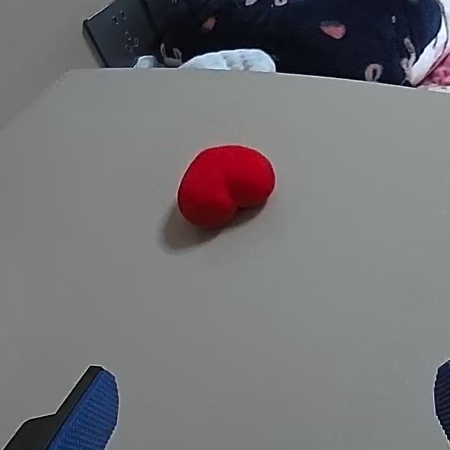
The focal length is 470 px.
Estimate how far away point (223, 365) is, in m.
0.18
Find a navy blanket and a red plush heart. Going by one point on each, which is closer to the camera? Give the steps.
Navy blanket: pixel (313, 17), depth ≈ 38.6 cm
Red plush heart: pixel (226, 184), depth ≈ 21.5 cm
Comparison: 21.5 < 38.6
Closer to the camera: red plush heart
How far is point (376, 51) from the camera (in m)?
0.37
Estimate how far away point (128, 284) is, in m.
0.22
